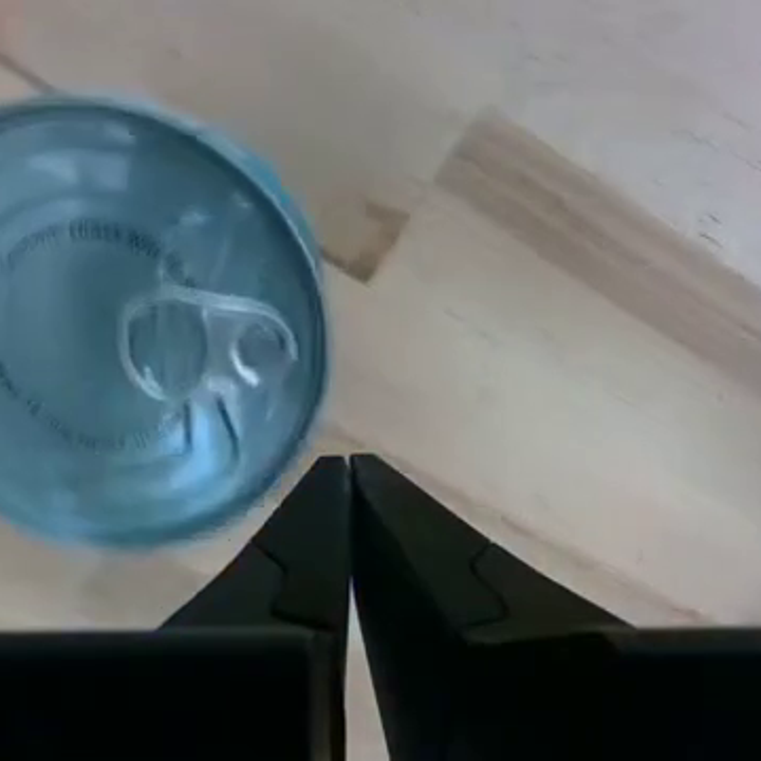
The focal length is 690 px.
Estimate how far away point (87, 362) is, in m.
0.126
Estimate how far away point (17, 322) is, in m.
0.125
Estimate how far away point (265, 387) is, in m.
0.126
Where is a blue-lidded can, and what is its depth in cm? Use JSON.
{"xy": [91, 318], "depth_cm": 12.4}
